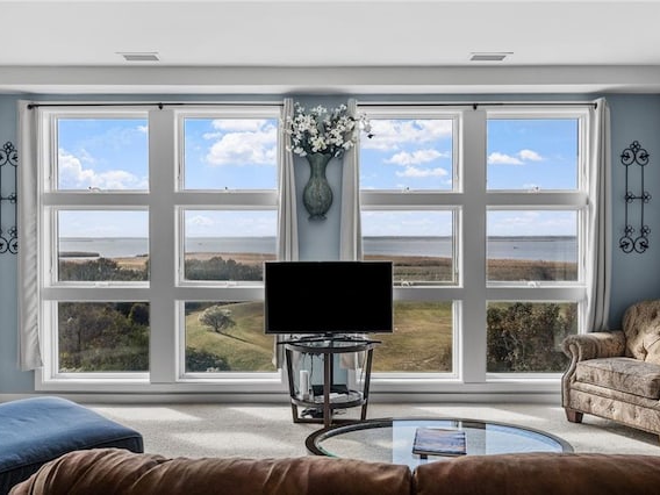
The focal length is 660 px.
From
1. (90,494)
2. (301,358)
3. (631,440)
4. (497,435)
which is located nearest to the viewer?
(90,494)

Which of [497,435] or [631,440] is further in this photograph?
[631,440]

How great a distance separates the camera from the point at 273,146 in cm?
546

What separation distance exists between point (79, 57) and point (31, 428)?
2.85 meters

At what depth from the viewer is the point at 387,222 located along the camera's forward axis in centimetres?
547

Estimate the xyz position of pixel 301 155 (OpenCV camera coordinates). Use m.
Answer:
(-0.22, -0.73, 5.23)

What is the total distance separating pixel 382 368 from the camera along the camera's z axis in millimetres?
5470

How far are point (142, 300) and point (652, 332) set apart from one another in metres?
3.91

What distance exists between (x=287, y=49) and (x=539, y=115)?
2.23 meters

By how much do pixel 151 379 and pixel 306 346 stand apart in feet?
4.93

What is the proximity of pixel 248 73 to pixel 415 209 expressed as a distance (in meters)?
1.72

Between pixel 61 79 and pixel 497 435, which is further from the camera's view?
pixel 61 79

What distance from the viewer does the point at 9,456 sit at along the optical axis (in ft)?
8.80

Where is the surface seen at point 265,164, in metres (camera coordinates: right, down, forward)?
(-0.53, -0.68, 5.47)

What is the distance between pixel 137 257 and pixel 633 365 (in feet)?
12.6

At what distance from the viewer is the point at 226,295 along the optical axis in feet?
17.6

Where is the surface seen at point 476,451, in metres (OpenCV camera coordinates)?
(0.68, 0.95, 3.09)

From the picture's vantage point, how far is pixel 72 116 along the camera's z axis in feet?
18.0

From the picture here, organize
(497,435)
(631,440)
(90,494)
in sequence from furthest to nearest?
(631,440), (497,435), (90,494)

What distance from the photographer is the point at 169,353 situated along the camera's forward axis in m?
5.32

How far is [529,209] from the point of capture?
5.48 metres

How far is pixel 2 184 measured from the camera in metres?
5.32

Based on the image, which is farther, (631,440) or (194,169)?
(194,169)
